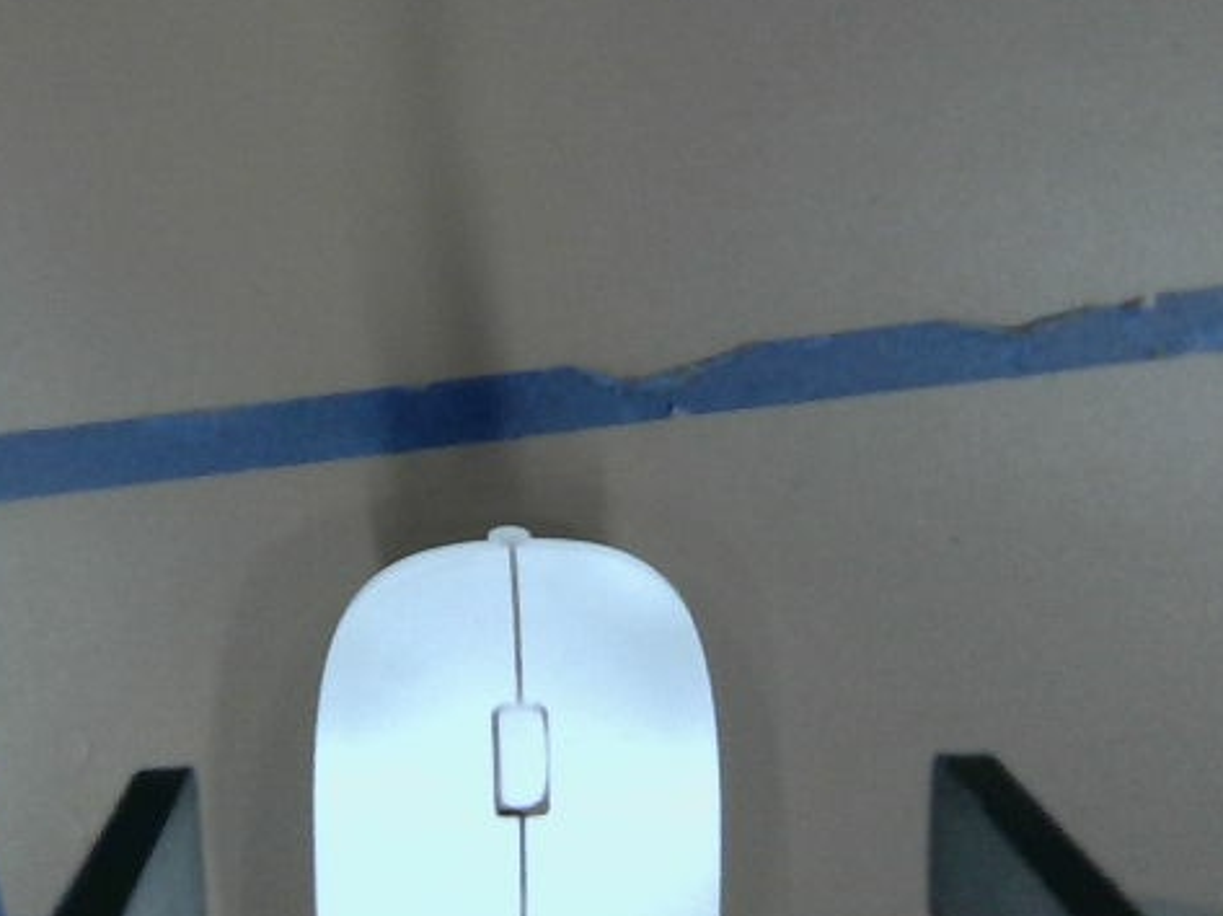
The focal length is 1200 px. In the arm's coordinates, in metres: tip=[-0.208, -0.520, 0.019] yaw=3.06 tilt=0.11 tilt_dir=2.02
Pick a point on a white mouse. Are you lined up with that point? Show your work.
White mouse: pixel (518, 767)
Going straight down, the gripper lands at: (552, 771)
Error right in the picture ≈ -0.005 m
Error up in the picture ≈ 0.001 m
Picture right, in the arm's axes = (cos(yaw), sin(yaw)) = (cos(3.06), sin(3.06)) = (-0.997, 0.082)
Picture up, in the arm's axes = (-sin(yaw), cos(yaw)) = (-0.082, -0.997)
Move = error right × picture right + error up × picture up = -0.005 × (-0.997, 0.082) + 0.001 × (-0.082, -0.997) = (0.005, -0.001) m
Goal = tip + move = (-0.208, -0.520) + (0.005, -0.001) = (-0.203, -0.521) m
Distance to move = √(0.005² + (-0.001)²) = 0.005 m
Lined up (within 0.02 m)? 0.005 < 0.02, so yes
